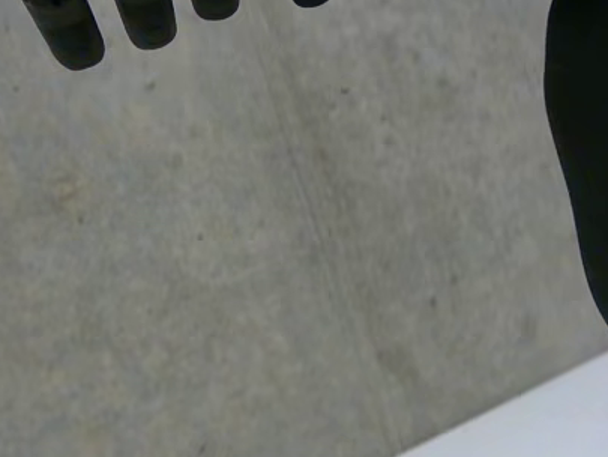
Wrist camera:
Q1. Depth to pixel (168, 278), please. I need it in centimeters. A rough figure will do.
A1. 64 centimeters

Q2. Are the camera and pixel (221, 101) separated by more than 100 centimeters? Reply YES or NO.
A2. NO

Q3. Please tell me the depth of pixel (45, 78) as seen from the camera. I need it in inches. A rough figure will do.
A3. 24 inches

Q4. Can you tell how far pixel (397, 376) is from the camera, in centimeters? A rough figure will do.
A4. 70 centimeters

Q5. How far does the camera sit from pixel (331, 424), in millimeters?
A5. 677 millimeters

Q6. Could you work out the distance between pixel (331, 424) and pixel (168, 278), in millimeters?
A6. 248 millimeters

